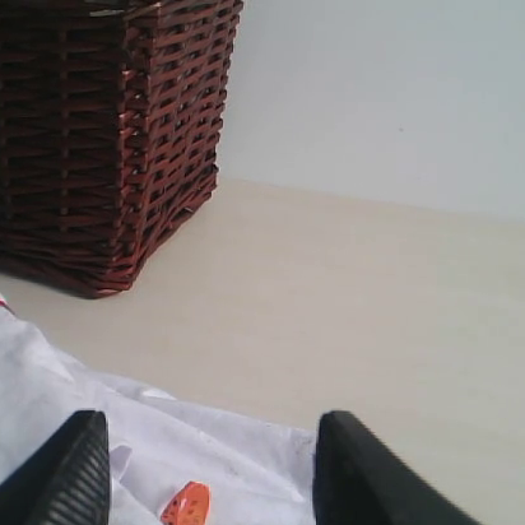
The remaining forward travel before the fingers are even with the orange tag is 141 mm.
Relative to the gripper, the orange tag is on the left.
